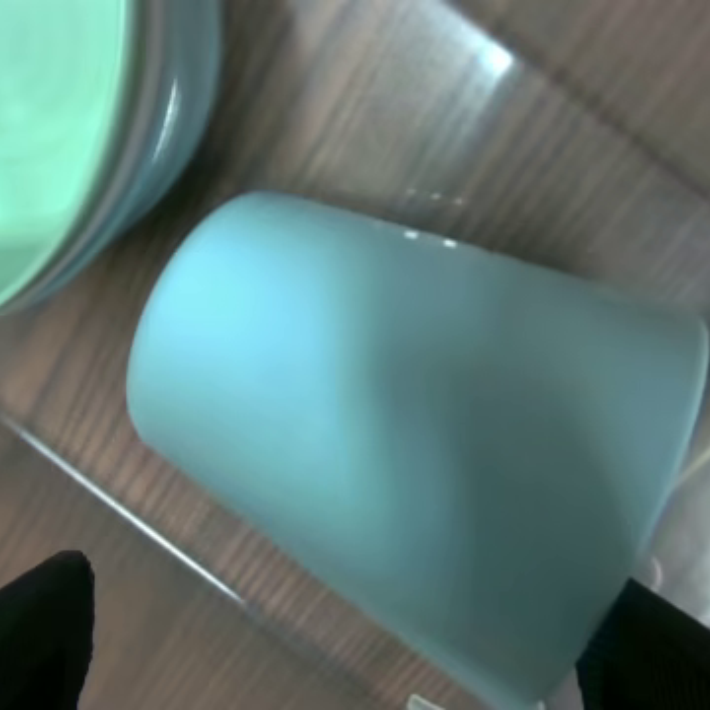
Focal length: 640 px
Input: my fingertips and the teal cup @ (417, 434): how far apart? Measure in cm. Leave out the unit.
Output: 2.6
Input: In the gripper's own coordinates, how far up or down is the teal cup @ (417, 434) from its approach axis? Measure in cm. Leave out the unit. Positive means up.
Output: 2.1
